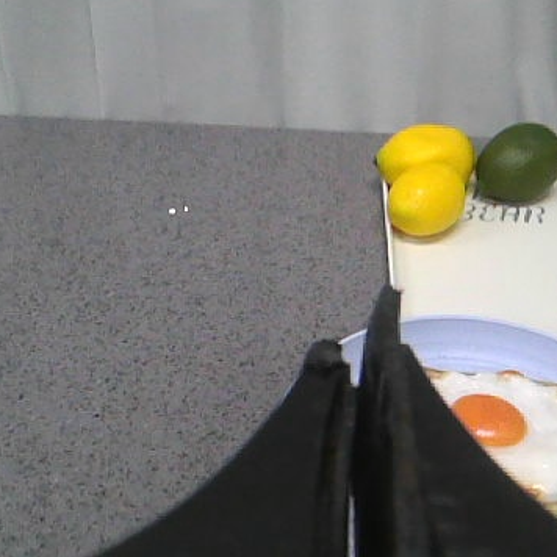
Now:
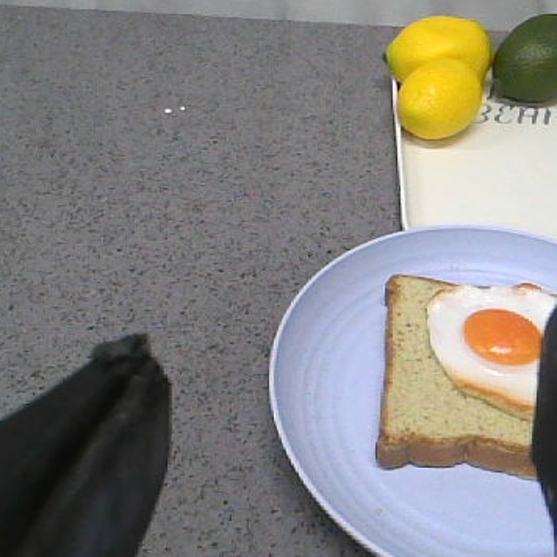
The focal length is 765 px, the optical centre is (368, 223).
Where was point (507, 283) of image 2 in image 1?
[491, 370]
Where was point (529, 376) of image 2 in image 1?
[514, 458]
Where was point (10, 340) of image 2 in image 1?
[19, 427]
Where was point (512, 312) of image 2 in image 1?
[497, 397]
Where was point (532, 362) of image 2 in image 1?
[515, 444]
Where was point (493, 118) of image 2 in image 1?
[478, 216]
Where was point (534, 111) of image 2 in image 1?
[515, 210]
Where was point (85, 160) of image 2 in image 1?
[93, 257]
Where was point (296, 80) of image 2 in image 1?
[293, 183]
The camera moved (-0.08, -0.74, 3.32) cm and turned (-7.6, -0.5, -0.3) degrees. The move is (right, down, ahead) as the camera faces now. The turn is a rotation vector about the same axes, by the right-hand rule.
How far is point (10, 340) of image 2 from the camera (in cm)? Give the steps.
Match in image 1: (19, 427)
Lens distortion: small
With the camera's turn undone = (19, 427) rotated by (7.6, 0.5, 0.3) degrees = (35, 319)
Parallax in x = 35 - 10 = 25 px
Pixels from centre = 35 - 368 = -333 px
Depth = (focal length * move right - pixels from centre * move ahead) / parallax = (765 * (-0.08) - (-333) * 3.32) / 25 = (-61.2 - (-1105.56)) / 25 = 1044.36 / 25 = 41.8 cm
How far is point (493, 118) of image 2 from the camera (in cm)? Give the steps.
Match in image 1: (478, 216)
Lens distortion: small
With the camera's turn undone = (478, 216) rotated by (7.6, 0.5, 0.3) degrees = (486, 114)
Parallax in x = 486 - 493 = -7 px, too small to triangulate
Depth: about 62.5 cm
